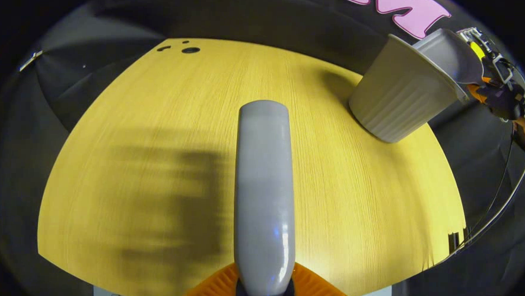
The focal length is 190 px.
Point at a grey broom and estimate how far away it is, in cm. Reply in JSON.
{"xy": [264, 196], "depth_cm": 11.1}
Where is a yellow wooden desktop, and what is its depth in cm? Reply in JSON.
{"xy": [126, 138], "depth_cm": 23.1}
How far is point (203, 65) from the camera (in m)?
0.35
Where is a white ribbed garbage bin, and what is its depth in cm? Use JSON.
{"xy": [398, 98], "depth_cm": 26.3}
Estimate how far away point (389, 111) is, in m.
0.30
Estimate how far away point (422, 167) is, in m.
0.39
